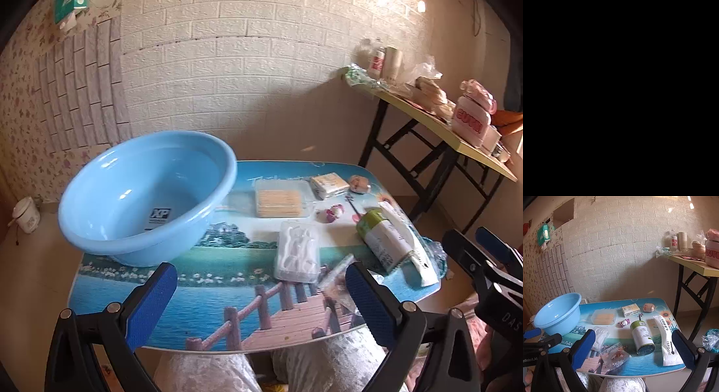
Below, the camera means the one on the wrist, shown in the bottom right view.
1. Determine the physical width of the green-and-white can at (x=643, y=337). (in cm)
4.3 centimetres
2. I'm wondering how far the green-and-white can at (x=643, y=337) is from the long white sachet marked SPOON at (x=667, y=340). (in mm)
69 millimetres
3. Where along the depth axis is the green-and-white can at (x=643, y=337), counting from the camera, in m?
0.214 metres
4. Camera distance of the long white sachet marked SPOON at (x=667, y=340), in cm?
22.5 centimetres
